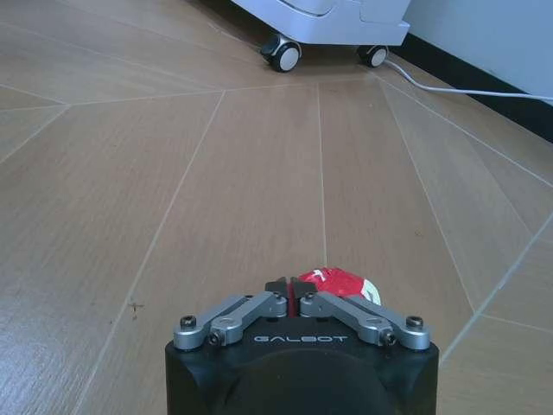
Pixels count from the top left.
the spot at (47,282) distance from viewpoint (m)	0.217
depth to the spot at (119,238) (m)	0.255
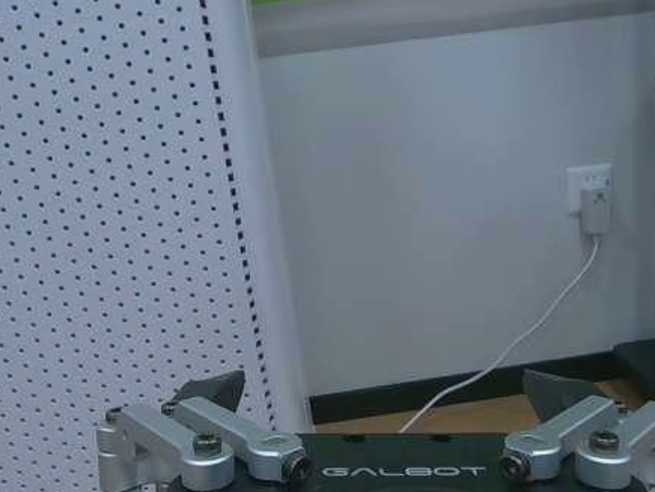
the spot at (553,196) distance from viewpoint (m)	1.074
depth to the white perforated appliance at pixel (38,223) (m)	0.553
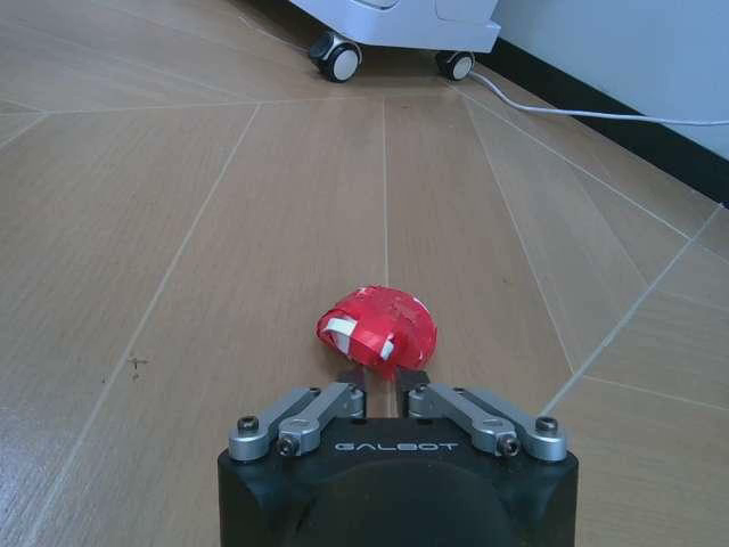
the spot at (484,182) distance from viewpoint (m)	0.509
depth to the spot at (99,31) (m)	0.495
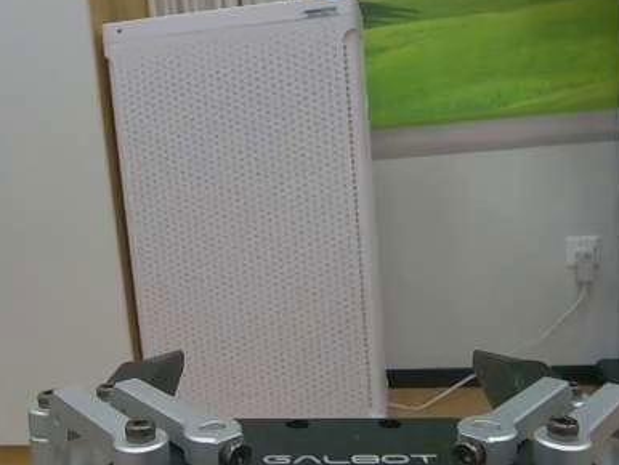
the spot at (56,114) distance from viewpoint (m)	1.394
depth to the white perforated appliance at pixel (247,210) (m)	1.381
